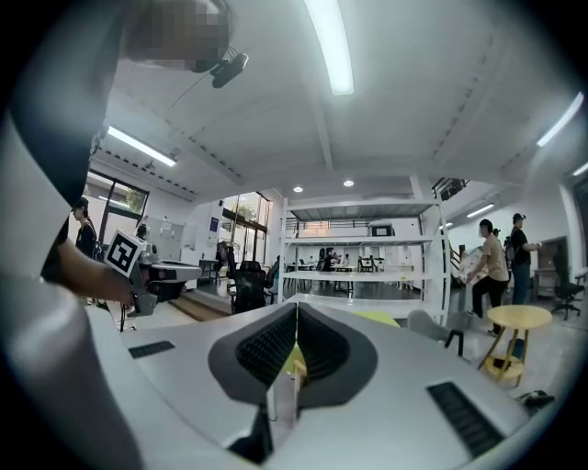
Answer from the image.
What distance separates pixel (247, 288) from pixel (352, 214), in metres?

1.946 m

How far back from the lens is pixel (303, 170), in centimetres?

246.6 cm

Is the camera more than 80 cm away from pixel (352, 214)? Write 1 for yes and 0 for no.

1

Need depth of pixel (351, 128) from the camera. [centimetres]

155.0 cm

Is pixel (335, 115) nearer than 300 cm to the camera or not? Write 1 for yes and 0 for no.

1

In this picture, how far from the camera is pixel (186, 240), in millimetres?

3115 mm

